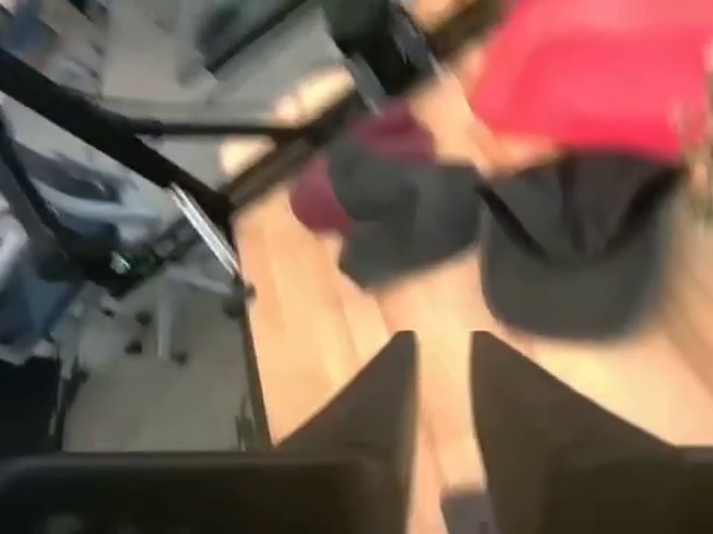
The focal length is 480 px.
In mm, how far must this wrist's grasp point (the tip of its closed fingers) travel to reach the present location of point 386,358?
27

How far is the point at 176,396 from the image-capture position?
81.32 inches

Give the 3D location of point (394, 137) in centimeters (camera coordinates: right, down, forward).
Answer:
(5.3, -17.8, 65.8)

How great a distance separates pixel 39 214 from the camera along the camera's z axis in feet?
2.49

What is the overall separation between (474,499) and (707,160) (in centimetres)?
35.4

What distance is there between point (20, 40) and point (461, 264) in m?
5.09

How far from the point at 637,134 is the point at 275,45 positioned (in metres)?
0.78

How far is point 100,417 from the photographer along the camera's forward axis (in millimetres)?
2295

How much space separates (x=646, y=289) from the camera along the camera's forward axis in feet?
1.32

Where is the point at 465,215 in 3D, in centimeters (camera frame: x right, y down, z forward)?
(12.8, -6.0, 55.2)

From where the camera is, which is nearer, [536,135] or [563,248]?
[563,248]

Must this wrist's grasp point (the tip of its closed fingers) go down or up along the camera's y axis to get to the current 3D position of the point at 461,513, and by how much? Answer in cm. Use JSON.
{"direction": "down", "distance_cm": 21.7}

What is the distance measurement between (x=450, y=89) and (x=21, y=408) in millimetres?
2502

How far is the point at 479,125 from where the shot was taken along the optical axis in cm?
62.8

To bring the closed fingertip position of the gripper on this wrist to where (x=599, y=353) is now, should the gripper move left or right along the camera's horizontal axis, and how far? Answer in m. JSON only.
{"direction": "right", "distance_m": 0.211}

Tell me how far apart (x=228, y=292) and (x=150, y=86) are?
3.34 metres

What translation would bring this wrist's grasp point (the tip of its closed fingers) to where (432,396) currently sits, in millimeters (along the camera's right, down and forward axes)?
(63, 121, 407)

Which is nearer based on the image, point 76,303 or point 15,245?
point 15,245

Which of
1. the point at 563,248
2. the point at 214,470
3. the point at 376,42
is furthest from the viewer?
the point at 376,42

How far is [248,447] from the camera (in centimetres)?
58.9

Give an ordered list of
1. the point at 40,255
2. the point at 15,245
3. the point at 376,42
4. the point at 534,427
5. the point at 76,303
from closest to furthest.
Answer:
the point at 534,427 → the point at 376,42 → the point at 40,255 → the point at 15,245 → the point at 76,303

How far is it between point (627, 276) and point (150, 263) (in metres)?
0.78

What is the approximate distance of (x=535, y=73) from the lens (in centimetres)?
61.1

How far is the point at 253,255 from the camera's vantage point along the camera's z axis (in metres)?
0.78

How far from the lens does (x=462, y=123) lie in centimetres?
64.4

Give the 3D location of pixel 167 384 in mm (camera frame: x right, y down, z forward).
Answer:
(-804, 506, 2131)
